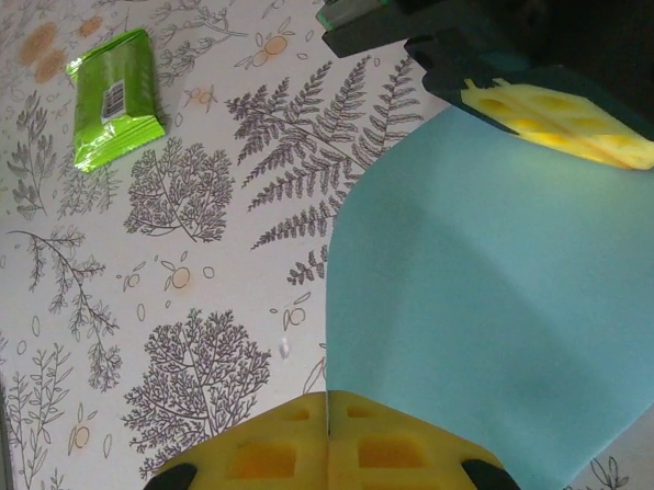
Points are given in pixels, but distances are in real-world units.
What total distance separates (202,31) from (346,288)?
0.18m

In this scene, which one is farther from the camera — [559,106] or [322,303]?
[322,303]

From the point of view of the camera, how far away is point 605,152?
0.11m

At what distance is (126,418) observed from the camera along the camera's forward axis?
0.16 m

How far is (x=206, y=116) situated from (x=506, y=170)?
14.3 cm

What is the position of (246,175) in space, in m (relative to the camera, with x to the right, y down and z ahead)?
(-0.035, -0.030, 0.185)

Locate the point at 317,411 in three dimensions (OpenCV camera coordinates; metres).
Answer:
(-0.002, 0.031, 0.080)

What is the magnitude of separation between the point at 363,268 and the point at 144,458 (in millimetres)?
104

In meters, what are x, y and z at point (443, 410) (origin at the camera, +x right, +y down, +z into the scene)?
(0.033, 0.047, 0.122)

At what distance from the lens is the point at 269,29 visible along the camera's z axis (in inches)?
8.59

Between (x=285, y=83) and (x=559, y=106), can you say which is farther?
(x=285, y=83)

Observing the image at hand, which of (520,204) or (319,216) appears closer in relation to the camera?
(520,204)

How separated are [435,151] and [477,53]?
0.211 ft

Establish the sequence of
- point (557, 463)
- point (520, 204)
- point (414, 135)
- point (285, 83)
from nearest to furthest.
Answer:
point (557, 463), point (520, 204), point (414, 135), point (285, 83)

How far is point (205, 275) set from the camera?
0.566 feet

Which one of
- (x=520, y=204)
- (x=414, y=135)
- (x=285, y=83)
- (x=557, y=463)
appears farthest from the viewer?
(x=285, y=83)

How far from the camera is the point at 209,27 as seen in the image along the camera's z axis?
239 millimetres

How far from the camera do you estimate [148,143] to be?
219mm

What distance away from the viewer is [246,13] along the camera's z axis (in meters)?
0.23

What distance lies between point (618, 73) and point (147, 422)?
0.17 m

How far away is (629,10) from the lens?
0.08 m

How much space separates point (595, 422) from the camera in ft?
0.35
